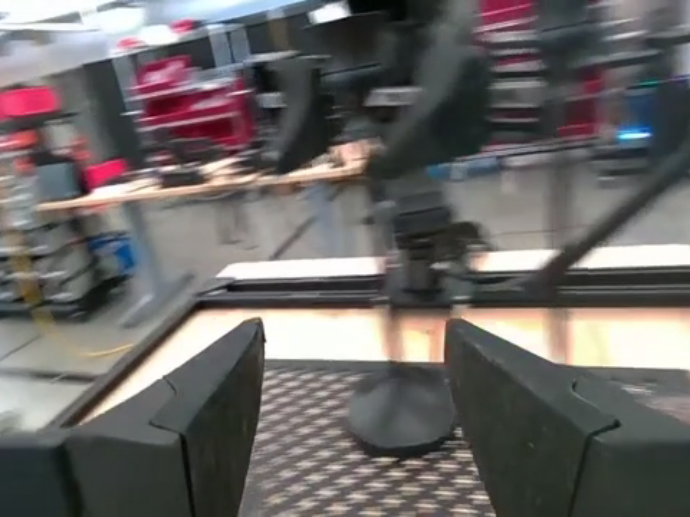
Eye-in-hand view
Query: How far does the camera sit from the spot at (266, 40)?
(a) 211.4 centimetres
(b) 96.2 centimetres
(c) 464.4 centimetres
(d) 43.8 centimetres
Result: c
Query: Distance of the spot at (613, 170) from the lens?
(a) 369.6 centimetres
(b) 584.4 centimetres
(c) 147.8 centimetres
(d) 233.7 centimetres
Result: a
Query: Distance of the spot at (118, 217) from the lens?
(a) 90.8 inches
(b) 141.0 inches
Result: b
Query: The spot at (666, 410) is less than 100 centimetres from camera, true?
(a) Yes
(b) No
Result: a
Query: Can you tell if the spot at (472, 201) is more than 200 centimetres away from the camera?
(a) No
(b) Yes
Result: b
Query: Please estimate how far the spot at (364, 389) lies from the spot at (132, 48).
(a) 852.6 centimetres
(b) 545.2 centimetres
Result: b
